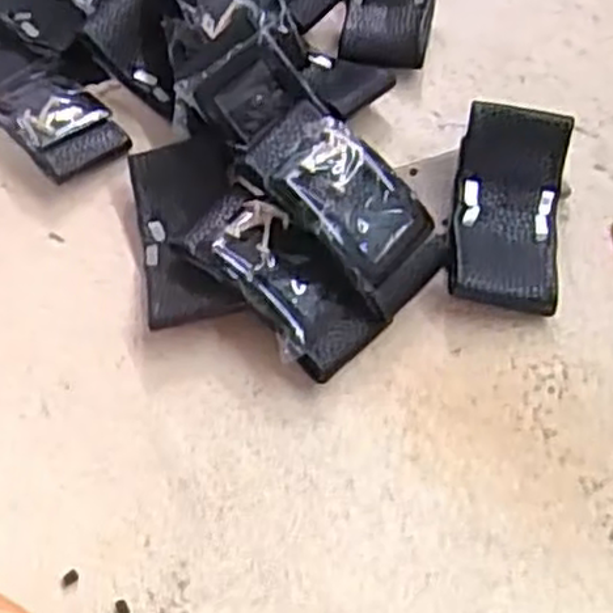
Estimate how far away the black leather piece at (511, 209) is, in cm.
24.4
